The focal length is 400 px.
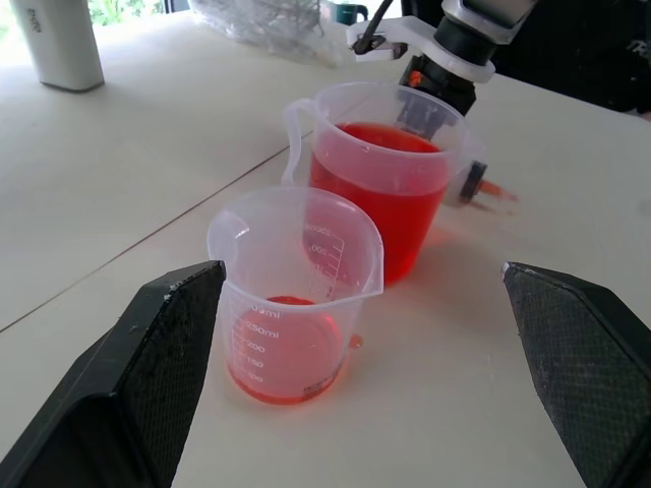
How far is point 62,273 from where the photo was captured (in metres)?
0.243

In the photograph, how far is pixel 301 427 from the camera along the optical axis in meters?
0.189

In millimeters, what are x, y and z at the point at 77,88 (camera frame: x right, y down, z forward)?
(-259, -164, 414)

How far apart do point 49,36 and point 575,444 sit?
19.46 inches

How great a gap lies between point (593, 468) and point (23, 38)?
527mm

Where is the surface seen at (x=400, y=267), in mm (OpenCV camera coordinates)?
(48, 15, 263)

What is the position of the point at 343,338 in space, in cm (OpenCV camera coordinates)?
(0.8, 4.5, 19.8)

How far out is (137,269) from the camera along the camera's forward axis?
0.837 feet

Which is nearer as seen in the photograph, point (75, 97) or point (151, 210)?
point (151, 210)

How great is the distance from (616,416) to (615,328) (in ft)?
0.044

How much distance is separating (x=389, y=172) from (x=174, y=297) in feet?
0.556

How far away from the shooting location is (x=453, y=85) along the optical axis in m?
0.297

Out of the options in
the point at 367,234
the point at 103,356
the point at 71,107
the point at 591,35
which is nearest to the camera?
the point at 103,356

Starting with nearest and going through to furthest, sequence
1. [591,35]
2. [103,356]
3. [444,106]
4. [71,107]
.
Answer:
[103,356], [444,106], [71,107], [591,35]

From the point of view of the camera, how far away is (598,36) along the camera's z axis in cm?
79.4

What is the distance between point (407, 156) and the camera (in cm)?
21.6

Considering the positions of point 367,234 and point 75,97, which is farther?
point 75,97

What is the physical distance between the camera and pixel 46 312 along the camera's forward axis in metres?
0.223

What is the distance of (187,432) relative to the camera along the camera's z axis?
0.247 feet

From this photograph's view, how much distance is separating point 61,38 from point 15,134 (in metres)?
0.108

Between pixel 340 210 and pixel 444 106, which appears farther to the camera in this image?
pixel 444 106

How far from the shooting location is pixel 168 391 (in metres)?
0.067

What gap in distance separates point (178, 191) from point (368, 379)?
209 millimetres
